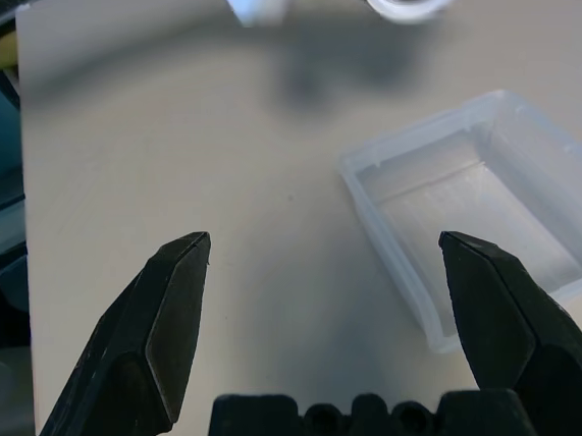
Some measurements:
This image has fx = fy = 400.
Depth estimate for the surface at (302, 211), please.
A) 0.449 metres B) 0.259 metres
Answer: B
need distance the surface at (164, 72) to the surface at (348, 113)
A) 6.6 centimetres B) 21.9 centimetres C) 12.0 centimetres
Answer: B
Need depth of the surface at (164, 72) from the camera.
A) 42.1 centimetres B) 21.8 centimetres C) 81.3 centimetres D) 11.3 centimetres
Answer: A
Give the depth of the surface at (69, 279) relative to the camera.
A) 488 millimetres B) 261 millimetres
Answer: B
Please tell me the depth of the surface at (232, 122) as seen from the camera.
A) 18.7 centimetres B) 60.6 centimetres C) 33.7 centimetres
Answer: C
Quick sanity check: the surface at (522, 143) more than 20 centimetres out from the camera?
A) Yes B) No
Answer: A
